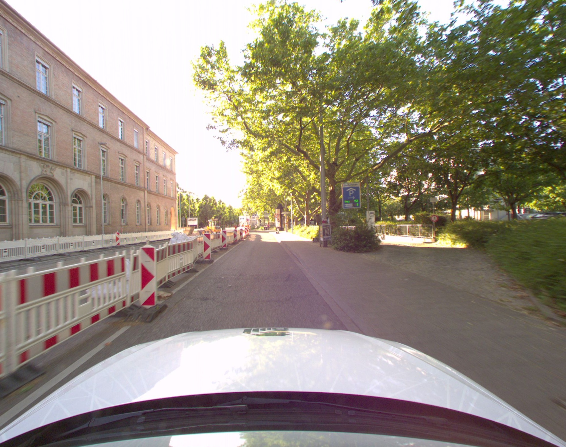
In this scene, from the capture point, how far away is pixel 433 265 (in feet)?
29.8

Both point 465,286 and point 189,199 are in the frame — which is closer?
point 465,286

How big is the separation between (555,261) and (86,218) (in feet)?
84.6

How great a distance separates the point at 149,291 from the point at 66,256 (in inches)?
560

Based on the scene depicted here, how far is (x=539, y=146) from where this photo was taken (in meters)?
13.3

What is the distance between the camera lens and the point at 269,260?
38.7 feet

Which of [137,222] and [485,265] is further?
[137,222]

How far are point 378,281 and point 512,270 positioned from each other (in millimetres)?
2497

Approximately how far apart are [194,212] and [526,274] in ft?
253

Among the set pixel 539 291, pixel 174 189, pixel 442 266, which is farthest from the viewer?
pixel 174 189

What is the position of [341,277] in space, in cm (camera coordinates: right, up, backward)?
(153, -146, -769)

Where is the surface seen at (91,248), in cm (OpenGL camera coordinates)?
(-1310, -166, -1798)

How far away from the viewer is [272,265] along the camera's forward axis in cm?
1032

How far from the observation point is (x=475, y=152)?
1985 cm

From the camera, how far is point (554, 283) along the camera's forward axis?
4573 millimetres

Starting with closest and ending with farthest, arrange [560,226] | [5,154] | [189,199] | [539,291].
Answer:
[539,291] < [560,226] < [5,154] < [189,199]

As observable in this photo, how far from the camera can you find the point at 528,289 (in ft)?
18.0

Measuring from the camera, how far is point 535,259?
5.35m

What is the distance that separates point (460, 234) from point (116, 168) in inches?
1087

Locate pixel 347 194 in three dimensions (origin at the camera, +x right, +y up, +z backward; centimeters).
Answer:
(383, 179, -1742)

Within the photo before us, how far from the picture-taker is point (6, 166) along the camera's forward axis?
1391 cm

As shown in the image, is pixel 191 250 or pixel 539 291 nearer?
pixel 539 291

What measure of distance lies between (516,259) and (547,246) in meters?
2.28
